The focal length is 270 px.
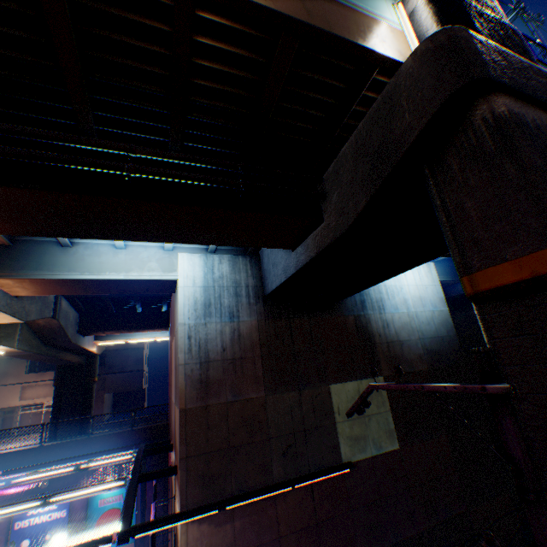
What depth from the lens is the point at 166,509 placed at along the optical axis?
1773cm

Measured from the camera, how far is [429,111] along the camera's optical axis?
4.77 m

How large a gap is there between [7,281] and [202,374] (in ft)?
24.4

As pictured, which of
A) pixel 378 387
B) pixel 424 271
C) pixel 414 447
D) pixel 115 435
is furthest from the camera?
pixel 115 435

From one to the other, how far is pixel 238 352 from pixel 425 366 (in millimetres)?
10005

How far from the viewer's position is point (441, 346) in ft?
49.6

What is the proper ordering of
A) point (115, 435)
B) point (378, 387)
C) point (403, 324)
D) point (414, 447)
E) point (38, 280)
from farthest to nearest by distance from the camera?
point (115, 435) > point (403, 324) > point (414, 447) > point (38, 280) > point (378, 387)

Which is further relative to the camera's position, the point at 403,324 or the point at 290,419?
the point at 403,324

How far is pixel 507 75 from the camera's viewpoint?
4.79 meters

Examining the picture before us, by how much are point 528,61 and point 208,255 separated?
36.1ft

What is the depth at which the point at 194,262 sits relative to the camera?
38.2 feet

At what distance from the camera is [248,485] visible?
9.59 meters

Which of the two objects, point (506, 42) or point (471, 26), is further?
point (506, 42)

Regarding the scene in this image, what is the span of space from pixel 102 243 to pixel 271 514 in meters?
11.7

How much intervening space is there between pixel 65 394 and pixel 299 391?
24928mm

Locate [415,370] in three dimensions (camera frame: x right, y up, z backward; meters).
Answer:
(7.25, -4.94, -13.93)

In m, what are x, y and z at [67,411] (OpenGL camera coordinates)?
(-18.53, -12.39, -24.55)

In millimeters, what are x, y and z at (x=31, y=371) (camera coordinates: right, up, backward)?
(-30177, -12188, -34062)

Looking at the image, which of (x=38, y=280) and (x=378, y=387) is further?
(x=38, y=280)

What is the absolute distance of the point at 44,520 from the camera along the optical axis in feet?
51.1

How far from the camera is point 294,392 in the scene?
11297 mm

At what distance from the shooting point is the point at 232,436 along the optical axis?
9.94 meters

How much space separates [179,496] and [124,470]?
1221 centimetres
